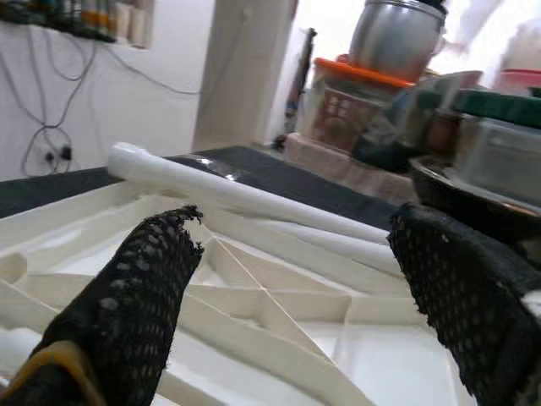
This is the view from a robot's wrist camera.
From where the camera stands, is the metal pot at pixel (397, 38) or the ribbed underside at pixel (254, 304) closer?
It looks like the ribbed underside is nearer.
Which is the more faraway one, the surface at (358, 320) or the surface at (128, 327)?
My answer is the surface at (358, 320).
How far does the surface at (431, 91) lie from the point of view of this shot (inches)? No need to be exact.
It's 38 in away.
